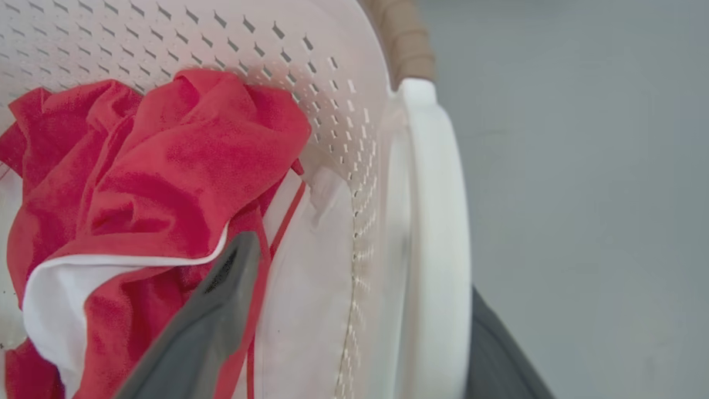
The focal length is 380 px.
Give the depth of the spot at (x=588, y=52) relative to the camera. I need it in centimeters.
Approximately 29.9 cm.

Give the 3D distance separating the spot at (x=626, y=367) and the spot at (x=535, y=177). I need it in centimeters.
Roughly 13.9 cm.

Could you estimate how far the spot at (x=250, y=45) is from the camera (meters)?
I'd say 0.164 m.

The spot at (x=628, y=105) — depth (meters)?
Somewhere near 0.290 m.

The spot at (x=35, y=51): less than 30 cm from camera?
Yep.

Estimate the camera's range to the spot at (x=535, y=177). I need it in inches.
It's about 11.1 in away.

